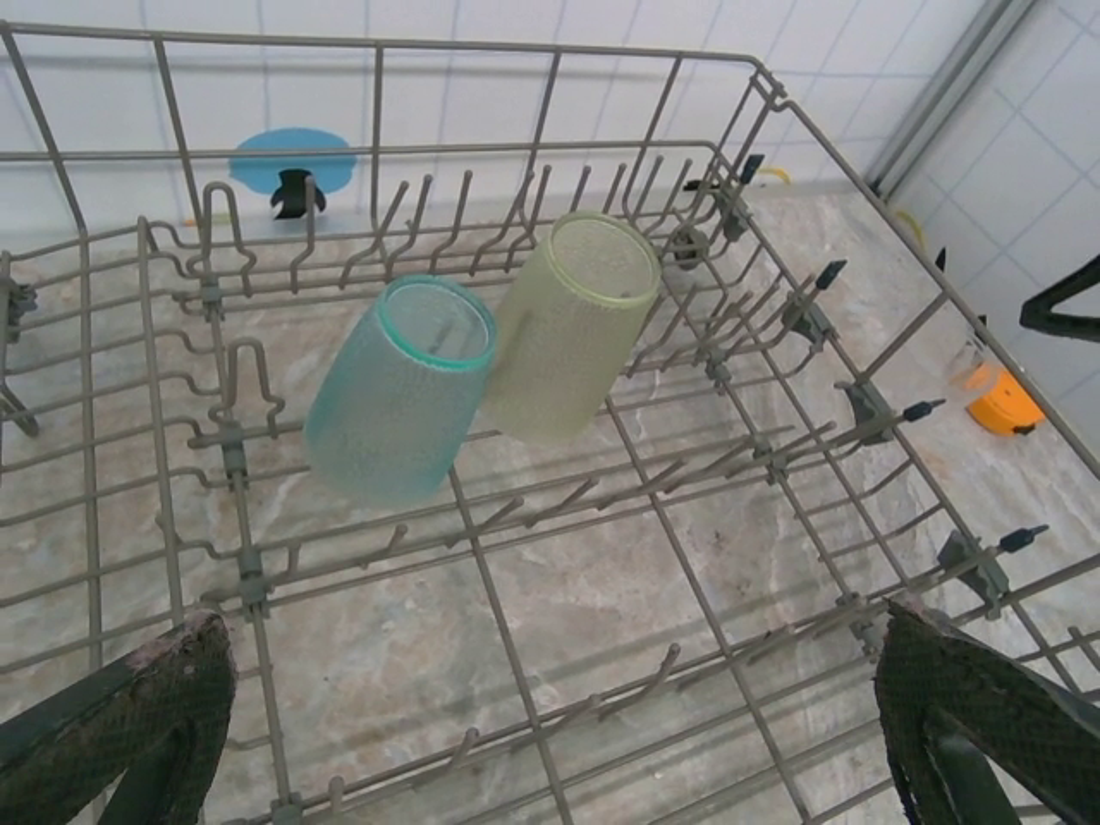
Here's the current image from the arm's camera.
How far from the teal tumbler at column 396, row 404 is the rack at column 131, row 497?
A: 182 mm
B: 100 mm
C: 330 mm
A
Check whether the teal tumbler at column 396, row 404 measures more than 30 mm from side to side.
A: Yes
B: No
A
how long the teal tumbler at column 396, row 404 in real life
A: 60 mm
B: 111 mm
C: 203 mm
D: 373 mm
B
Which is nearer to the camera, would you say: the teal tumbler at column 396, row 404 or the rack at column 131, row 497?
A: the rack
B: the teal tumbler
B
